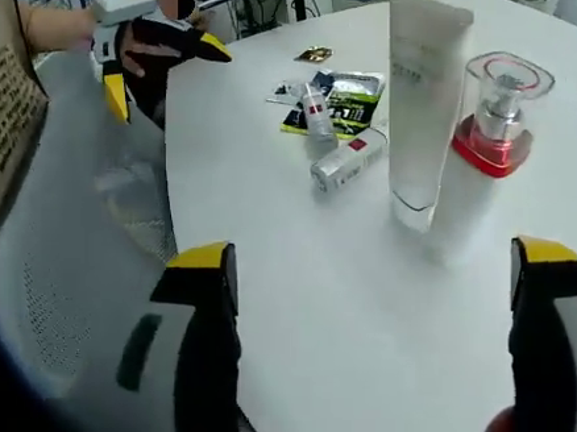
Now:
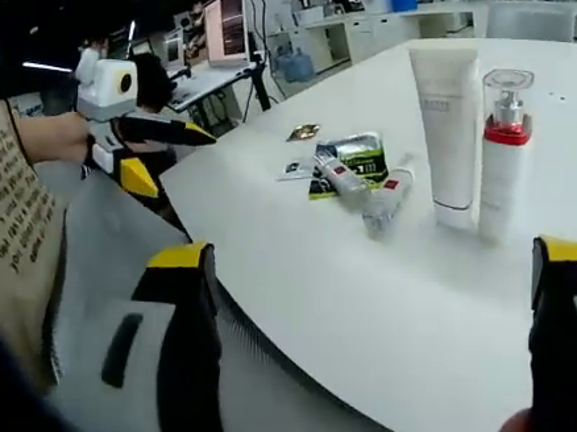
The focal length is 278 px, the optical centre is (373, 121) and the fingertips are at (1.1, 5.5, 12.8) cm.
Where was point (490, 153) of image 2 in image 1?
[454, 165]
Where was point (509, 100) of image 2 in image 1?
[500, 107]
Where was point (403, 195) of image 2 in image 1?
[366, 161]
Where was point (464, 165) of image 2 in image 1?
[425, 160]
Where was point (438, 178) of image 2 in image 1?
[395, 163]
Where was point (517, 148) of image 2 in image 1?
[487, 176]
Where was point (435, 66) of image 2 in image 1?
[413, 25]
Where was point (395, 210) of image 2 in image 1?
[350, 175]
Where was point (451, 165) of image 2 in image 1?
[410, 154]
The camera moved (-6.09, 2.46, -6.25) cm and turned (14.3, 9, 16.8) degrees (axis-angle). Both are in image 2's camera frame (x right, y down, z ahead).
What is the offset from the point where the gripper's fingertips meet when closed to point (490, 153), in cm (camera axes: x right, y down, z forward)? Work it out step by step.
Same point in image 1: (454, 165)
Lens distortion: small
Without the rotation = (454, 165) rotated by (-14.3, -9, -16.8) degrees = (432, 216)
Parallax in y = 216 − 153 = 63 px
Pixels from centre = 216 − 121 = 95 px
Depth = (focal length × move down − pixels from centre × move ahead) / parallax = (278 × 2.46 − 95 × (-6.25)) / 63 = (683.88 − (-593.75)) / 63 = 1277.63 / 63 = 20.3 cm
Right of the camera ≈ 9.2 cm
Down from the camera ≈ 2.5 cm
Offset = (right, down, depth) − fingertips = (9.2, 2.5, 20.3) − (1.1, 5.5, 12.8) = (8.1, -3.0, 7.5) cm
Between the fingers? no
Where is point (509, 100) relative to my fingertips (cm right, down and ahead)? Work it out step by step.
Same point in image 1: (500, 107)
Lens distortion: too large to triangulate
Depth by eye ≈ 18.9 cm
Right of the camera ≈ 10.1 cm
Down from the camera ≈ -1.6 cm
Offset = (right, down, depth) − fingertips = (10.1, -1.6, 18.9) − (1.1, 5.5, 12.8) = (9.0, -7.1, 6.1) cm
Between the fingers? no
